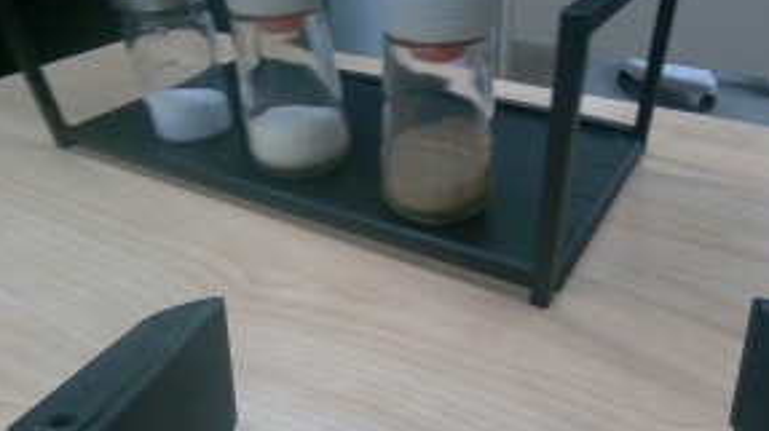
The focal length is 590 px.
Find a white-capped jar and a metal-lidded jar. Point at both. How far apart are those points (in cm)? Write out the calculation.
White-capped jar: pixel (440, 103), depth: about 29.4 cm
Metal-lidded jar: pixel (170, 54), depth: about 39.5 cm
Difference across the image: about 19.4 cm
Depth difference = 39.5 - 29.4 = 10.1 cm
Straight-line distance = sqrt(difference across the image^2 + depth difference^2) = sqrt(19.4^2 + 10.1^2) = 21.9 cm
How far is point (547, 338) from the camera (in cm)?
26.5
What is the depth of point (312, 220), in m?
0.36
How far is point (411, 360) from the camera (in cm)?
25.7
